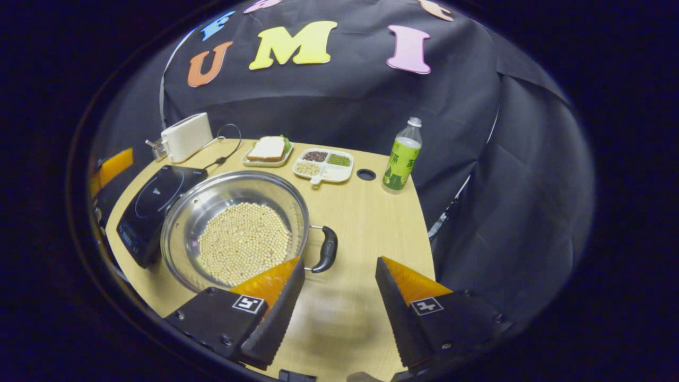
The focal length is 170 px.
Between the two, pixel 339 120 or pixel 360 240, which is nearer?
pixel 360 240

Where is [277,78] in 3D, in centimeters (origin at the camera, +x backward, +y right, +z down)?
(-49.9, -25.3, -53.2)

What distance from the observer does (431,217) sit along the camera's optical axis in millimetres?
907

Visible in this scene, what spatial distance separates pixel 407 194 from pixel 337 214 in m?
0.196

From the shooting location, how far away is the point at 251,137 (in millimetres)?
696

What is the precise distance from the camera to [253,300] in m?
0.065

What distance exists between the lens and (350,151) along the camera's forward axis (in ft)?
1.897

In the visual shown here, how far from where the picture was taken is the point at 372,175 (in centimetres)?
47.3

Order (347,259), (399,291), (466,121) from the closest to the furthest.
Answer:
(399,291)
(347,259)
(466,121)

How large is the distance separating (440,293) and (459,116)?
29.16 inches

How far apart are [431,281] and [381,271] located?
0.144ft

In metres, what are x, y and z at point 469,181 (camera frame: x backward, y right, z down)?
(-0.658, 0.623, -0.076)

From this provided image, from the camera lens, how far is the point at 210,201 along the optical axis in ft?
0.914

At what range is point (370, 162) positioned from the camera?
1.737 ft

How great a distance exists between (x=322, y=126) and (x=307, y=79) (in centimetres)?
24.0

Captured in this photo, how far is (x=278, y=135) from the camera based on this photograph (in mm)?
691

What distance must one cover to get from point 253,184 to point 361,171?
0.295m

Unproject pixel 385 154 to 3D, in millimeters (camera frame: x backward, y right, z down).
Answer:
(-704, 193, -197)

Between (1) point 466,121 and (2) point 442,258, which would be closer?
(1) point 466,121

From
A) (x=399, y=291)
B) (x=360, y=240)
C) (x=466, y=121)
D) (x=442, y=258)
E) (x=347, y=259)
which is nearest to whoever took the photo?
(x=399, y=291)

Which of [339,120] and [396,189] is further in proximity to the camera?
[339,120]

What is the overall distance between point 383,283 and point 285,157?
468 millimetres

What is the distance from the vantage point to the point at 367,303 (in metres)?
0.209
